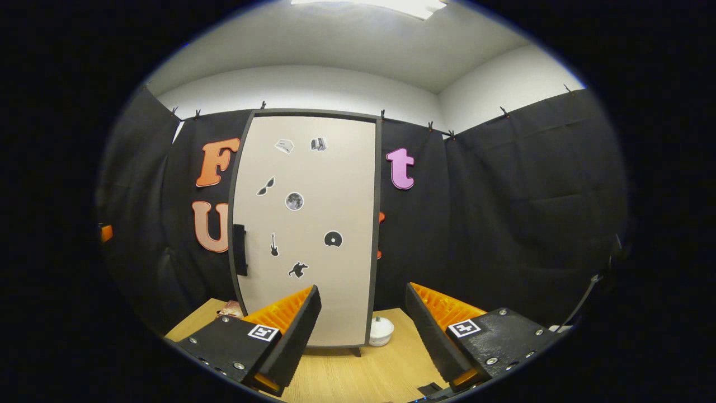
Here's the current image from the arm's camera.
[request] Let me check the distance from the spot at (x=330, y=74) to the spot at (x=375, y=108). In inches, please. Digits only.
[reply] 24.8
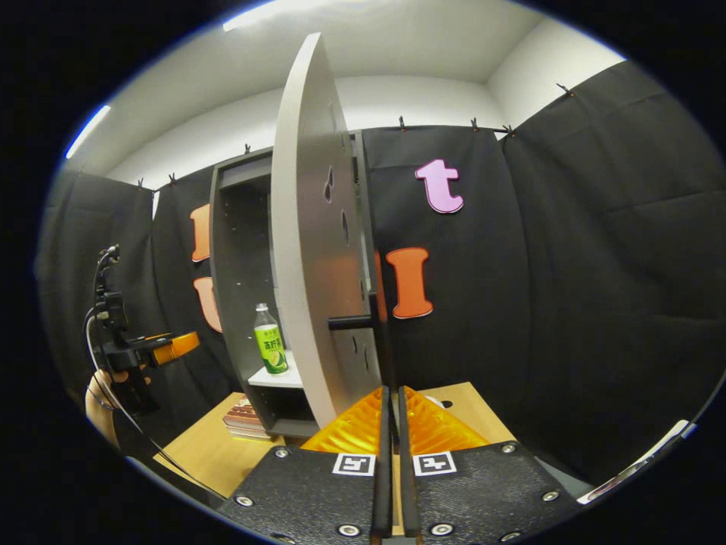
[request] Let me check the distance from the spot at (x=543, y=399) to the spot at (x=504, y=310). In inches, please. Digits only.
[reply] 25.0
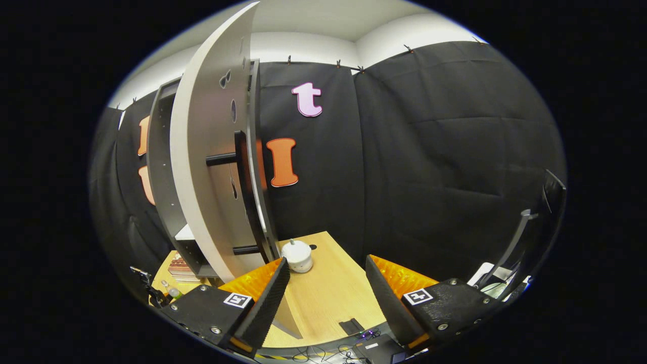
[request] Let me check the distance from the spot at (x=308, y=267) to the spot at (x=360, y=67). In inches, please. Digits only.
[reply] 68.7
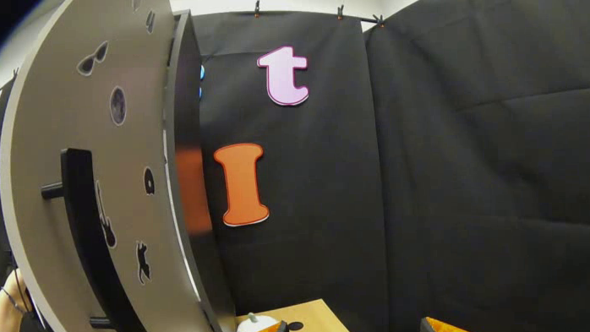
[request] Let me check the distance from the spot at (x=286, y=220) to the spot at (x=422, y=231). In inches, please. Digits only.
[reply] 22.5
